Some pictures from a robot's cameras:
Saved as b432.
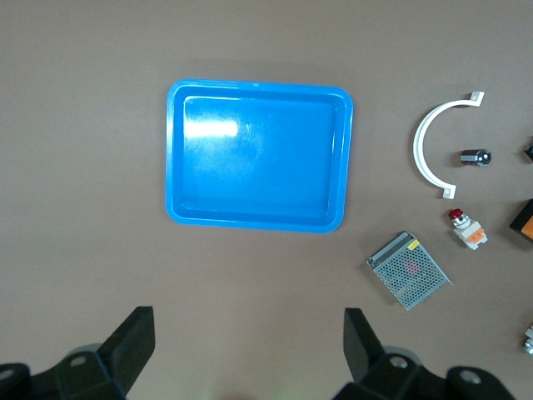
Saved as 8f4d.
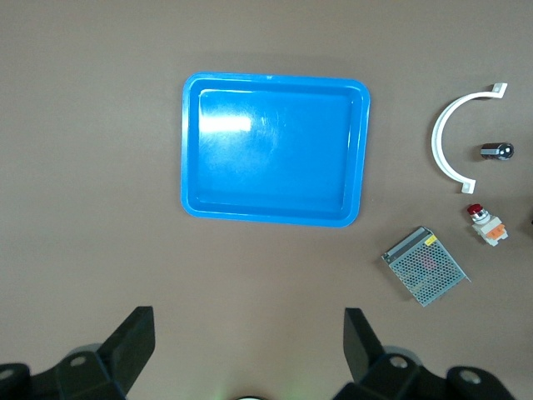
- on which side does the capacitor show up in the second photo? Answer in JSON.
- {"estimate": "right"}
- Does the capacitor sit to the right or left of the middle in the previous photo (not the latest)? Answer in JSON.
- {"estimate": "right"}
